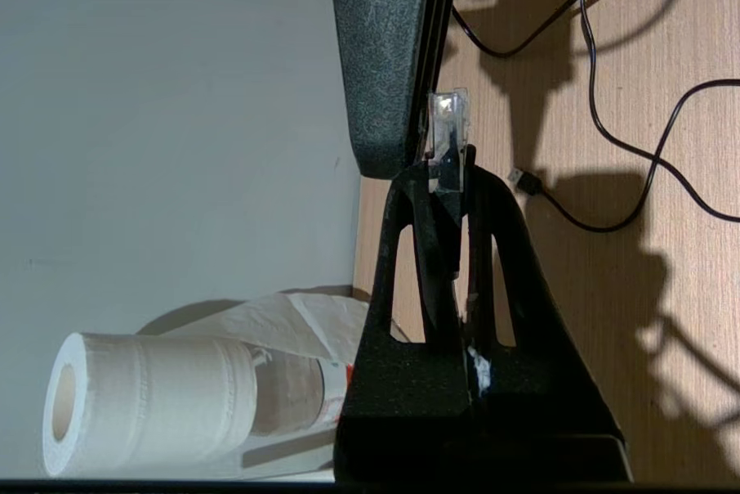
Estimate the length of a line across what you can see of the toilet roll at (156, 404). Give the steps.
Actual size ≈ 12.5 cm
Edge pixels: (45, 404), (255, 404)
Apparent size = 255 - 45 = 210 px
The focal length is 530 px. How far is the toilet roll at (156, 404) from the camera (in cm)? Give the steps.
Distance from the camera = focal length * actual size / apparent size = 530 * 12.5 / 210 = 31.5 cm
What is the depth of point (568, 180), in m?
0.404
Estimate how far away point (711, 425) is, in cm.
32.3
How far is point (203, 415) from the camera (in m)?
0.327
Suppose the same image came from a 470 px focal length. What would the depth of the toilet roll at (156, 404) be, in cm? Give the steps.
Distance from the camera = focal length * actual size / apparent size = 470 * 12.5 / 210 = 28.0 cm
